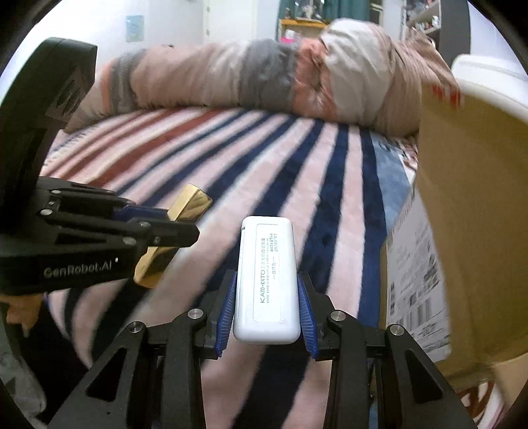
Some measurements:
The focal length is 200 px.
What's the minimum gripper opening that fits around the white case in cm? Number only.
3.3

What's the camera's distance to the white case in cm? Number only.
9.8

